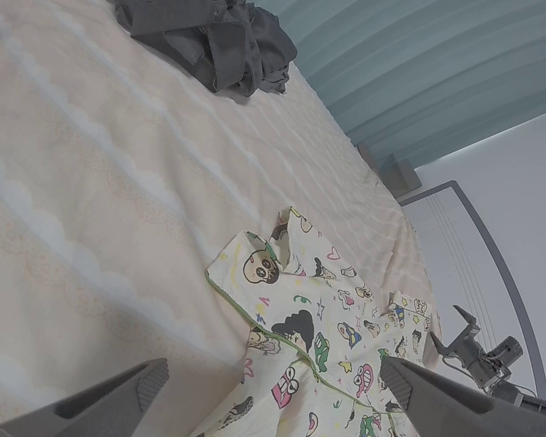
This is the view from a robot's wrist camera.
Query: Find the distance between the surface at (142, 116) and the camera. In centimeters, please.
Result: 18.5
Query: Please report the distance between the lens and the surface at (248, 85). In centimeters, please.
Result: 32.0
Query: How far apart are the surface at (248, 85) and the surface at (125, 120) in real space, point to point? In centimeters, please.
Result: 20.8
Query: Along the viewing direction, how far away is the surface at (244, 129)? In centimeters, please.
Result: 32.4
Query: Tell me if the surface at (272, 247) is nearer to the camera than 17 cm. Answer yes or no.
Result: No.
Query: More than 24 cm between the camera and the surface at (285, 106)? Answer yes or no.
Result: Yes.
